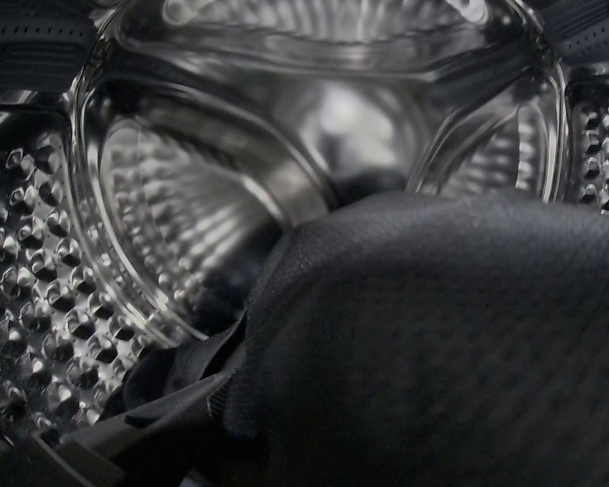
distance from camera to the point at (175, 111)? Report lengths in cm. 15.8
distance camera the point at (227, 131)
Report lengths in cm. 16.0
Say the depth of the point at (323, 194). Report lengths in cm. 16.0
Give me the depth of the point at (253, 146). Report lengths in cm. 16.0
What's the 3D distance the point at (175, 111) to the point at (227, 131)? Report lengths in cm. 5.0
